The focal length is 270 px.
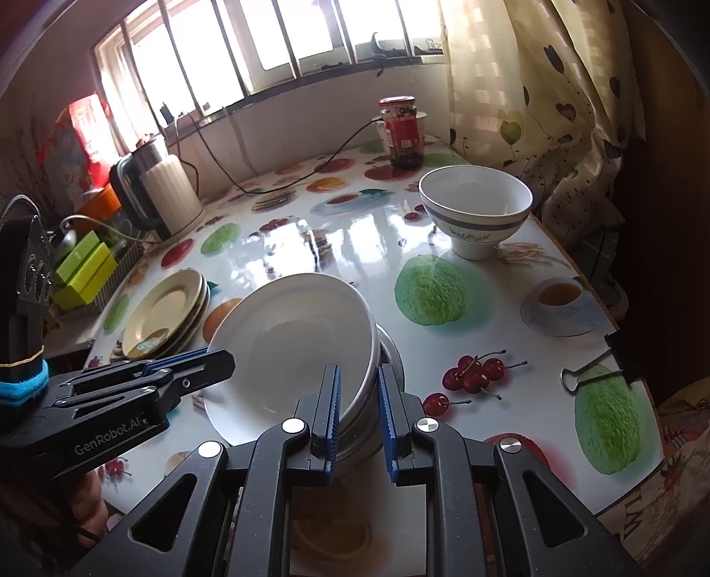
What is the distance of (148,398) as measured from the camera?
82 millimetres

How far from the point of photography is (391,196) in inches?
15.32

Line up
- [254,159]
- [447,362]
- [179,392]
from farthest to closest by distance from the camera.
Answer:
[254,159] > [447,362] > [179,392]

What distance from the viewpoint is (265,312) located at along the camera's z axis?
176mm

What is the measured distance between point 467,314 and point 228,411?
0.196 metres

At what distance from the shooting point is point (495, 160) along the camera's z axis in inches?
18.72

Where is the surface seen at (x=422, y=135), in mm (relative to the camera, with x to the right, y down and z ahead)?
(125, -307, 427)

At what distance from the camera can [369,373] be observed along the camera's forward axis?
0.381 ft

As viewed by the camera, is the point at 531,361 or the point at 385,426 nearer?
the point at 385,426

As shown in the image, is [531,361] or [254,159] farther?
[254,159]

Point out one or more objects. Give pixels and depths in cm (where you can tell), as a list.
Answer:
- steel bowl [393, 355]: 14.1 cm
- red-lidded jar [402, 133]: 40.4 cm
- large white bowl [289, 337]: 17.1 cm
- binder clip [623, 357]
- kettle [164, 195]: 44.0 cm
- small blue-banded white bowl [475, 209]

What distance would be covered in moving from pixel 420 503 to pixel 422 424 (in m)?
0.103

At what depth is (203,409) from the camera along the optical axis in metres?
0.213

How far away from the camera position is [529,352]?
0.591ft

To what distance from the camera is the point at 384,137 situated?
1.589ft

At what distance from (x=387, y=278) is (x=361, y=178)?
0.278m

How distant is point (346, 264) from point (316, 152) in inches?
19.34

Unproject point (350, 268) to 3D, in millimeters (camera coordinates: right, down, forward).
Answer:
(-4, -35, 295)
